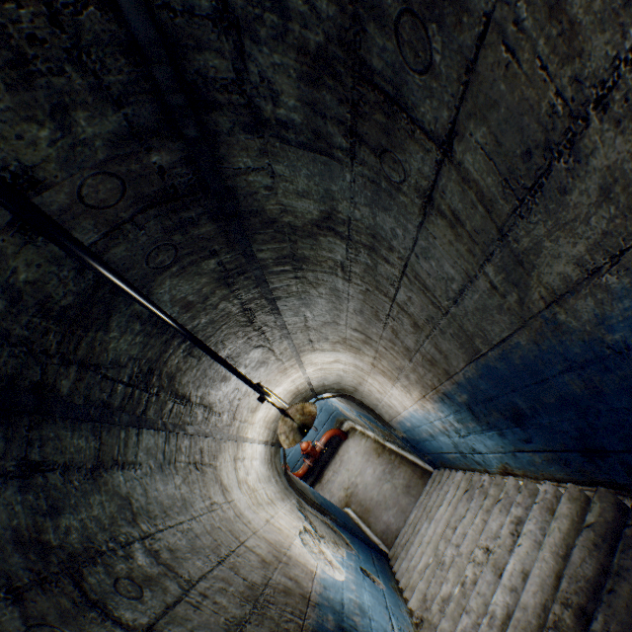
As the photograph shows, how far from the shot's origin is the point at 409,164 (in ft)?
3.27

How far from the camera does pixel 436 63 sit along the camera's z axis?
736 millimetres

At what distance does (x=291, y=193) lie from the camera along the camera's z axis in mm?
1167

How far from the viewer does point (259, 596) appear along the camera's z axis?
172cm

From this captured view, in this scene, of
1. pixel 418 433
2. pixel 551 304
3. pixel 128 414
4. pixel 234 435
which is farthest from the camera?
pixel 418 433

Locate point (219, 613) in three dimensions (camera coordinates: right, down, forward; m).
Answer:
(-0.42, 1.31, 1.39)

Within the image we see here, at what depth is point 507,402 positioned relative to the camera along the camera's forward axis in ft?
6.43

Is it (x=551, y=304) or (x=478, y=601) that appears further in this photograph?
(x=478, y=601)

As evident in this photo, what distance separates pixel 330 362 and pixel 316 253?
1983 millimetres

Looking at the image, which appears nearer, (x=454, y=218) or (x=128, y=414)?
(x=454, y=218)

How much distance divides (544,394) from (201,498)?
203cm

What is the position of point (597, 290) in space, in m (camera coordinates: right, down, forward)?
(0.87, -0.08, 0.98)

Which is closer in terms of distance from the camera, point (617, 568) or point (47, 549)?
point (47, 549)

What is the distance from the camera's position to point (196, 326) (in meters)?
1.51

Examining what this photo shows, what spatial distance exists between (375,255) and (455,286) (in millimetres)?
381

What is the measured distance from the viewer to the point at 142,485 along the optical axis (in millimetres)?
1402

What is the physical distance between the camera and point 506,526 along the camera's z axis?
9.08ft

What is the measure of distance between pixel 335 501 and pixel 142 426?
7025 mm

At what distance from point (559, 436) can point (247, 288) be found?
2.02 m

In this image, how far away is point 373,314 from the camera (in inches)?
81.3

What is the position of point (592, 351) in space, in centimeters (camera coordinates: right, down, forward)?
(104, 13, 119)

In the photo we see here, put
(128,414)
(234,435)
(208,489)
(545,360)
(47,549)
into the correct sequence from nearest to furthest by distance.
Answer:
(47,549) < (128,414) < (545,360) < (208,489) < (234,435)

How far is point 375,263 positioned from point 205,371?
112 centimetres
